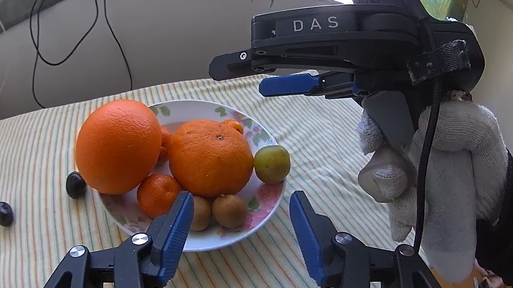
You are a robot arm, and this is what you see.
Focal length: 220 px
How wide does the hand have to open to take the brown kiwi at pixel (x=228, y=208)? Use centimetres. 2.5 cm.
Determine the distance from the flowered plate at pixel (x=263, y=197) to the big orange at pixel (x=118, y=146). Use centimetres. 12.3 cm.
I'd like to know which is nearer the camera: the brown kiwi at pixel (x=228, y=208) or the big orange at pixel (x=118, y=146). The big orange.
